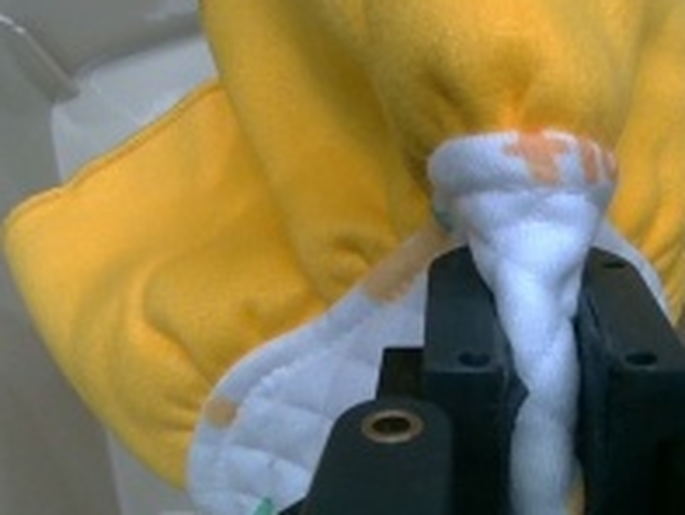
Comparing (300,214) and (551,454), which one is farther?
(300,214)

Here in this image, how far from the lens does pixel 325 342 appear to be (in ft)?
0.431

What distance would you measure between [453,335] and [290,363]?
2.34 inches

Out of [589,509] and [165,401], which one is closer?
[589,509]

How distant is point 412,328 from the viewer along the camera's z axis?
0.113m

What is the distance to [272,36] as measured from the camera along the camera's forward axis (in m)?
0.143

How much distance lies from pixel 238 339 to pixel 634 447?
89 millimetres

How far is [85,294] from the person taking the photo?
6.92 inches

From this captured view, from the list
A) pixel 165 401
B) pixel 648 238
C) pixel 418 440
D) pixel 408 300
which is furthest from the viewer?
pixel 165 401

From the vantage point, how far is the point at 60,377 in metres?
0.232

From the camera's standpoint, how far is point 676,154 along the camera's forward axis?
13.3 centimetres

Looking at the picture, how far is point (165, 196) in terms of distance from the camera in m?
0.180

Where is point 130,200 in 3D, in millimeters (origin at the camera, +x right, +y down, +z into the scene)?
(-48, -13, 182)

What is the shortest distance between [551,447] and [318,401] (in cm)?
5.7

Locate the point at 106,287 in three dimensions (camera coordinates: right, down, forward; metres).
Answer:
(-0.051, 0.006, 0.173)

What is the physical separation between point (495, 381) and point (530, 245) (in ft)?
0.059

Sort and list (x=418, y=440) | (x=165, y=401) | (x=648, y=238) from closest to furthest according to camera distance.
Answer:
(x=418, y=440) → (x=648, y=238) → (x=165, y=401)

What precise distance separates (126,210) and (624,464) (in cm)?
13.6

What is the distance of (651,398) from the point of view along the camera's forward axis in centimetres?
7.2

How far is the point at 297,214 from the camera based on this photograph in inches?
5.52

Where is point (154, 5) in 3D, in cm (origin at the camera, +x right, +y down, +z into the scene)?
(-6.6, -9.0, 28.1)

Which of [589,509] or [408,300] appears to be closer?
[589,509]

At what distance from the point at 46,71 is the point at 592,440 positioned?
0.842ft
